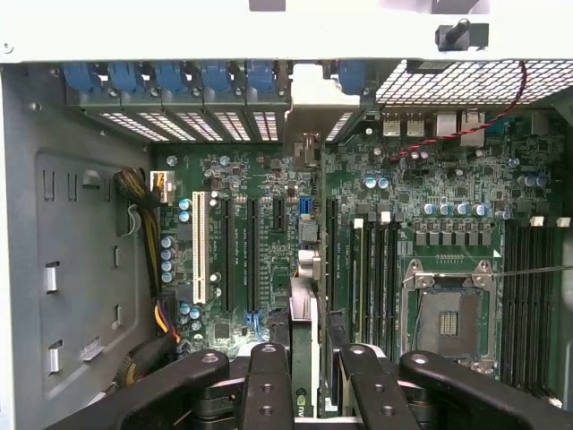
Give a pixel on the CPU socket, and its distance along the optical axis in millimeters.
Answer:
[448, 309], 281 millimeters

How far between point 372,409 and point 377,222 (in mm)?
207

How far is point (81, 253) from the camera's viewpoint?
187 millimetres

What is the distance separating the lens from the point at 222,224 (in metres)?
0.28

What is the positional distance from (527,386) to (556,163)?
181mm

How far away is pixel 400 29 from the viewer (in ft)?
0.42

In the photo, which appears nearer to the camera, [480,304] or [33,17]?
[33,17]

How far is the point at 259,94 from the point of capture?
0.555 ft

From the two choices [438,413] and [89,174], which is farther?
[89,174]

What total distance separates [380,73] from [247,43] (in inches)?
2.82

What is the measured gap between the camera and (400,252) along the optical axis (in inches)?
11.06

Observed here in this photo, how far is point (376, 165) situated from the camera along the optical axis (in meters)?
0.28

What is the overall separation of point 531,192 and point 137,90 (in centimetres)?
29.3

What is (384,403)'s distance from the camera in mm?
77

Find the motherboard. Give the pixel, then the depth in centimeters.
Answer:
(260, 180), 28.0 centimeters

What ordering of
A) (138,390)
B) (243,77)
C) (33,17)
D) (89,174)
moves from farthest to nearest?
1. (89,174)
2. (243,77)
3. (33,17)
4. (138,390)

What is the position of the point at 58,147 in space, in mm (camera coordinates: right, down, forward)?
(-109, -34, 167)

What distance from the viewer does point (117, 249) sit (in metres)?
0.23

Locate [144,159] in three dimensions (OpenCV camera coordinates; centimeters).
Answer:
(-10.7, -4.6, 26.7)

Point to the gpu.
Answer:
(307, 345)
